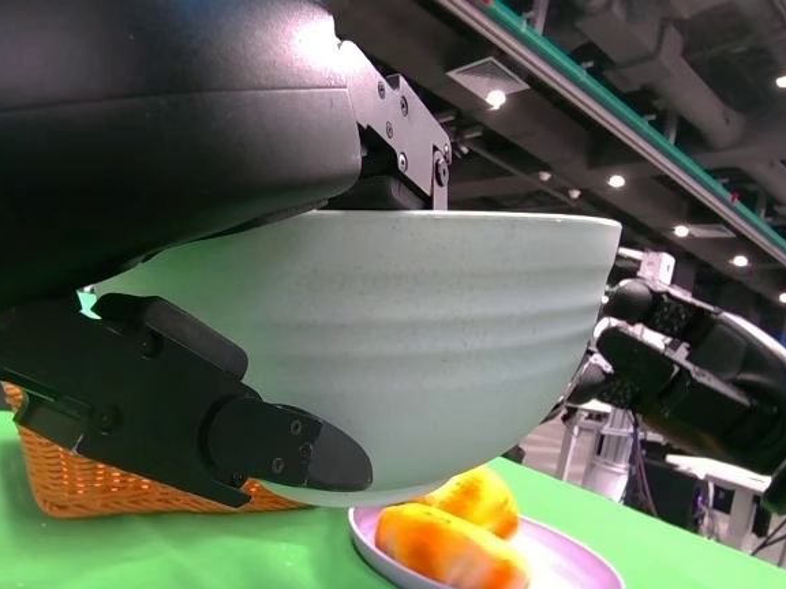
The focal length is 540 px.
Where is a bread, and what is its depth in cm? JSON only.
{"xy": [450, 551], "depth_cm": 33.0}
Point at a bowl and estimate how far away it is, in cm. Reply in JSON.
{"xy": [332, 314], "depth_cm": 14.8}
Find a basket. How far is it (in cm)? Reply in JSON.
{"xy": [71, 487], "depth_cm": 34.7}
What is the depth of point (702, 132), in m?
4.838
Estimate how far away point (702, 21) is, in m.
3.773
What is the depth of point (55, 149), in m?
0.069
